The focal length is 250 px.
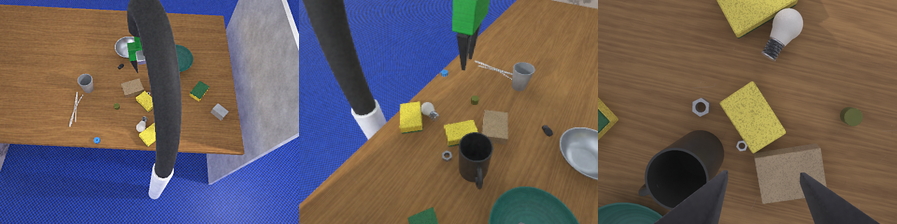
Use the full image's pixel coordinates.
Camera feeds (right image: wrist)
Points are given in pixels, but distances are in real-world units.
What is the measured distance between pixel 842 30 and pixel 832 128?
0.492 feet

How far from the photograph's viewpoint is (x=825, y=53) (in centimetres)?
37.6

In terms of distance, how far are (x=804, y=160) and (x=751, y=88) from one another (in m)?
0.130

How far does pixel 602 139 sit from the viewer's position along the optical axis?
1.358 ft

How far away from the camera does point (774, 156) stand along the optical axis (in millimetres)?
366

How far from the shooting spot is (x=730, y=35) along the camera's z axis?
0.382 metres

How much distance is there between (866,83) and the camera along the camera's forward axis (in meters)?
0.377

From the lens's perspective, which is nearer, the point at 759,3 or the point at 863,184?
the point at 759,3

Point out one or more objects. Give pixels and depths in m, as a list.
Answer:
- box [787,171]: 0.368 m
- sponge [752,117]: 0.361 m
- mug [682,168]: 0.400 m
- cylinder [851,116]: 0.362 m
- bulb [782,32]: 0.340 m
- nut [739,147]: 0.395 m

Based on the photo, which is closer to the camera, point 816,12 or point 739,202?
point 816,12

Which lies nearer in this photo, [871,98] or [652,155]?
[871,98]

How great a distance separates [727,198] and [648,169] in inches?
6.39

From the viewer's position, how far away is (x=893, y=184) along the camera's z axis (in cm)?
39.1

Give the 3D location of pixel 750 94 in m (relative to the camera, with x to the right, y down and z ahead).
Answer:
(0.005, -0.025, 0.357)

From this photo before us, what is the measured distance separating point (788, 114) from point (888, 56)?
0.170 m

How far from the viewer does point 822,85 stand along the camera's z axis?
38.1 centimetres

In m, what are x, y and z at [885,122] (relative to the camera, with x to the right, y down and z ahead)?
(0.212, 0.015, 0.381)

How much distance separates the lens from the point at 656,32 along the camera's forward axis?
389mm
